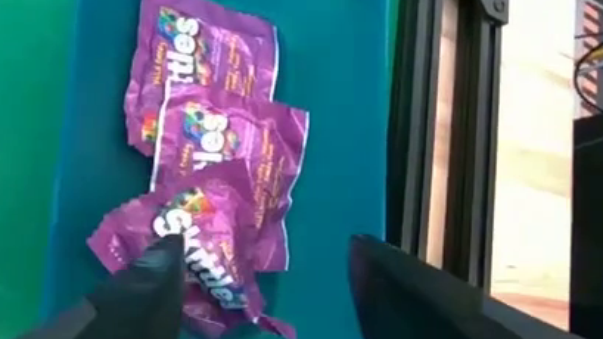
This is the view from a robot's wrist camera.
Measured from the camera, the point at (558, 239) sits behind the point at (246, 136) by 0.161m.
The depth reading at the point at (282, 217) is 0.230m.
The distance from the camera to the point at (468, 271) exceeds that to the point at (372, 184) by 0.101m.
